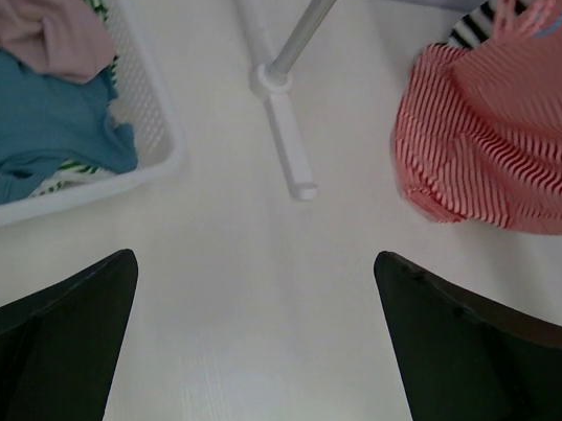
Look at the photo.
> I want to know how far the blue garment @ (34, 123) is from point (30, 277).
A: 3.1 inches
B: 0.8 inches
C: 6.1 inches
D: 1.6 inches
C: 6.1 inches
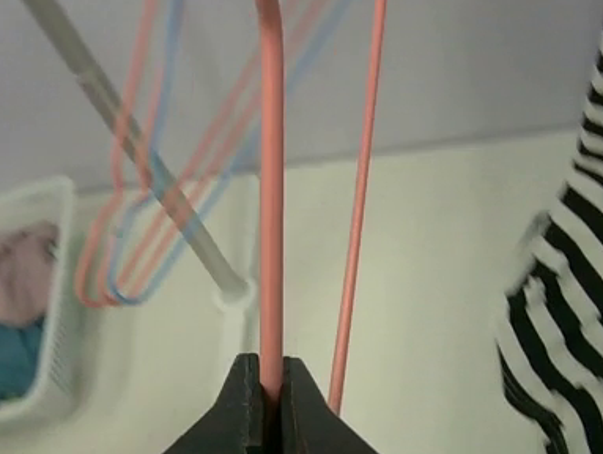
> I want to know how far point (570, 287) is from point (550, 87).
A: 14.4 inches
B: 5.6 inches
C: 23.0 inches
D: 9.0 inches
D: 9.0 inches
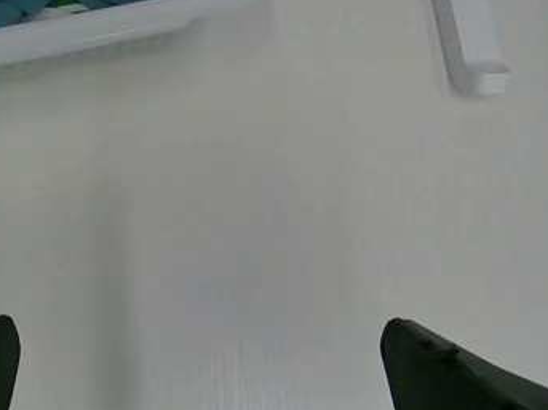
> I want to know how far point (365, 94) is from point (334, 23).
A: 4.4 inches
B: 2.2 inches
B: 2.2 inches
